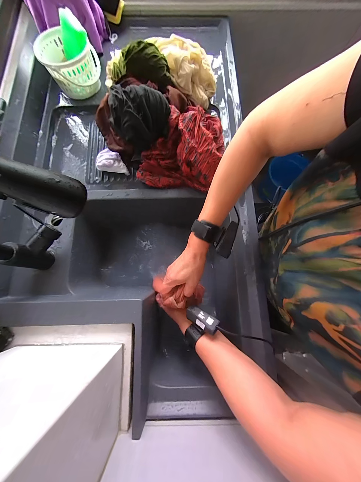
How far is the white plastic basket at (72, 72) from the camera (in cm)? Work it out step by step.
Endpoints: (47, 30), (97, 92)
Actual size: about 22.6 cm
Apparent size = sqrt((97 - 47)^2 + (92 - 30)^2) = 80 px
Focal length: about 170 px
Depth = focal length * actual size / apparent size = 170 * 22.6 / 80 = 48.0 cm
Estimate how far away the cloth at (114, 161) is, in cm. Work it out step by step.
Endpoints: (95, 165), (126, 165)
Actual size: about 8.3 cm
Apparent size = 126 - 95 = 31 px
Depth = focal length * actual size / apparent size = 170 * 8.3 / 31 = 45.5 cm
